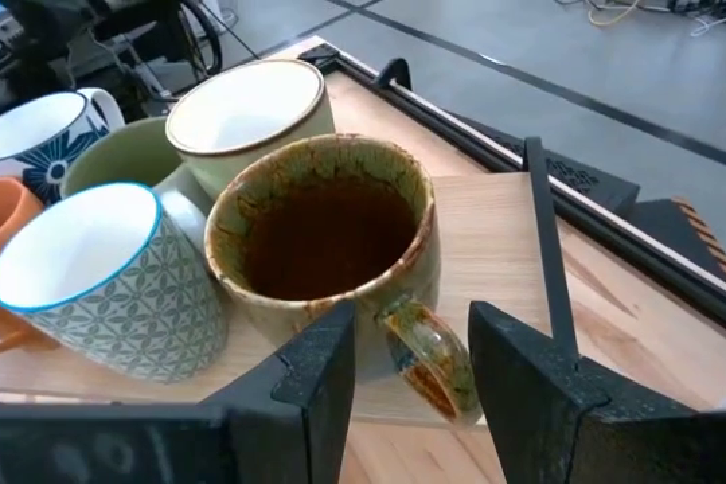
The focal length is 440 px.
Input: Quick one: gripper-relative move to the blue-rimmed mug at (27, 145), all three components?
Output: left 23 centimetres, up 2 centimetres, forward 18 centimetres
